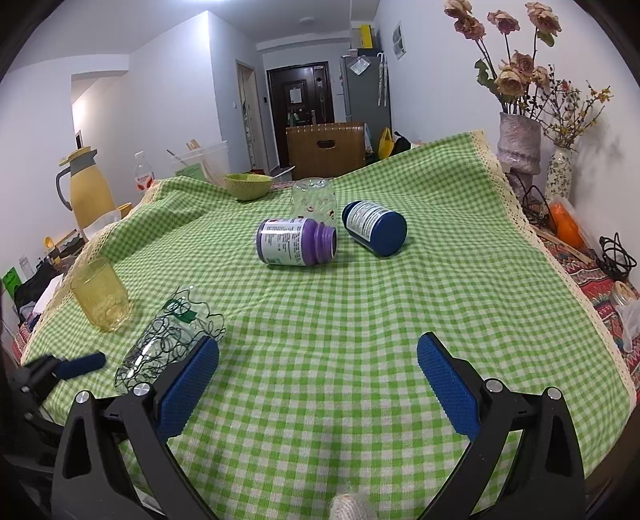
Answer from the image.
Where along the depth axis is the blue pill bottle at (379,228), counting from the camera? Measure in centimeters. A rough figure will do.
The blue pill bottle at (379,228) sits about 31 centimeters away.
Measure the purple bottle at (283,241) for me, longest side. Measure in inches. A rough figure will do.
Approximately 4 inches.
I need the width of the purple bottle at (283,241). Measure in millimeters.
roughly 59 millimeters
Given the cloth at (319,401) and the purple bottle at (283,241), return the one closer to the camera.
The cloth, I think.
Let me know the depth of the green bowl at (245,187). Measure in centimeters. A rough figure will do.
Its depth is about 57 centimeters.
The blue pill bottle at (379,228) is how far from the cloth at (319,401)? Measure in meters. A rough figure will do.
They're about 0.22 meters apart.
